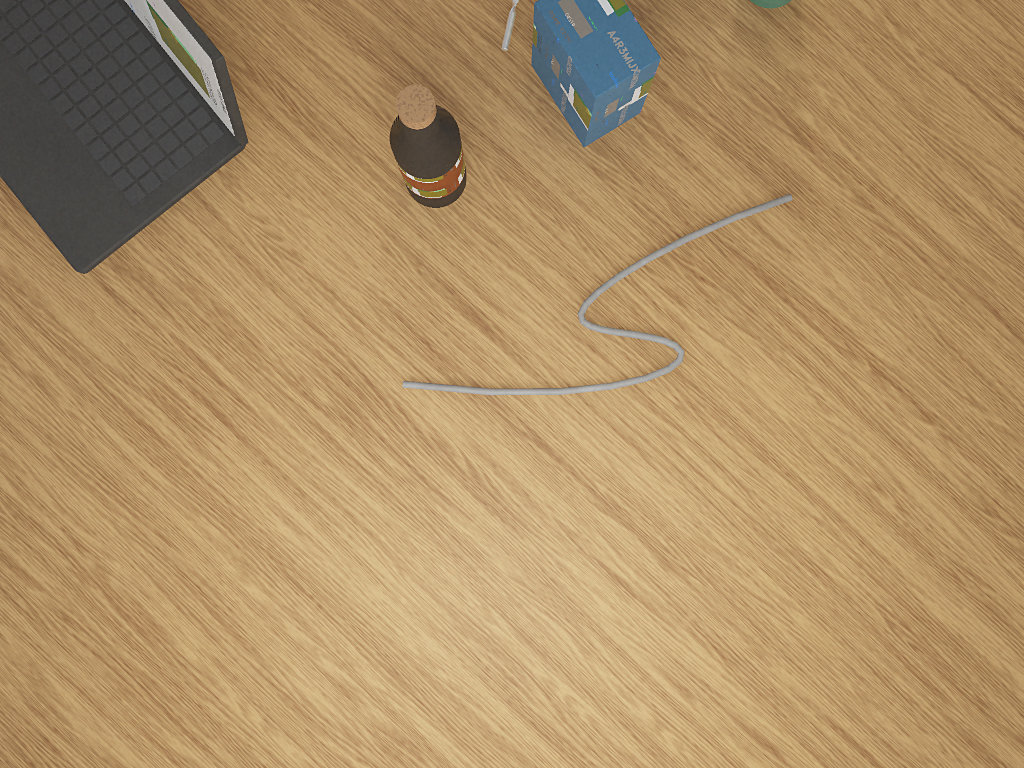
- Depth to the box at 592,62, please. Measure in cm. No need to be exact. Tell me briefly.
- Close to 94 cm.
- Say whether the surface at 529,352 sits closer to the lens than the bottle at 427,148 does. Write 1 for yes and 0 for no.
- 0
- Work out how far the laptop at 109,116 is from the camera's viewpoint. Measure in cm. No need to be exact. Tell me briefly.
- Roughly 108 cm.
- depth from camera for the surface at 925,536
Measure in cm. No need to be exact. Tell me briefly.
- Estimated at 107 cm.
- So how far away from us is the surface at 220,377 in this picture (cm)? No need to be exact. Answer in a sentence.
- The surface at 220,377 sits about 108 cm away.
- Measure the laptop at 109,116 to the box at 592,62, straight line. Measure in cm. No need to be exact. Tell me briefly.
- ~48 cm
- Checking: how far is the surface at 701,710 from my camera right now (cm)? No need to be exact. Tell me briefly.
- Depth: 106 cm.
